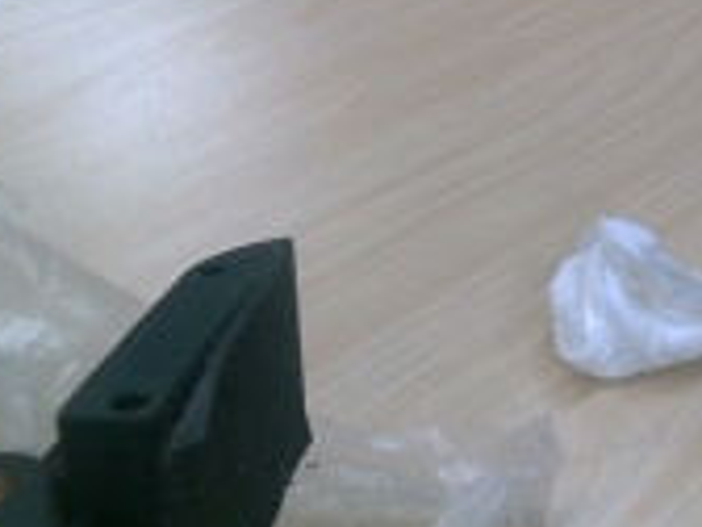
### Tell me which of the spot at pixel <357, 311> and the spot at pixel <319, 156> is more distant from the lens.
spot at pixel <319, 156>

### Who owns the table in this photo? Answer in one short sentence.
The photo can't tell me who owns the table.

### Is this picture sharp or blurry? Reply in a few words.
Somewhat blurry and soft.

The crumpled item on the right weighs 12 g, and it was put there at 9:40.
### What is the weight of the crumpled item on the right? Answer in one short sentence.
It weighs 12 g.

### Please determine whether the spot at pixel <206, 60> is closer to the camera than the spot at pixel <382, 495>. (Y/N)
N

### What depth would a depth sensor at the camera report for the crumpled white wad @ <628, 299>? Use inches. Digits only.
11.0

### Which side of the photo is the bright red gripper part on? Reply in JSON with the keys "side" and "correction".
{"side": "left", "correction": "The gripper part is black, not bright red."}

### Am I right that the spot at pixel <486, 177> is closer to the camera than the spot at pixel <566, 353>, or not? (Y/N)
N

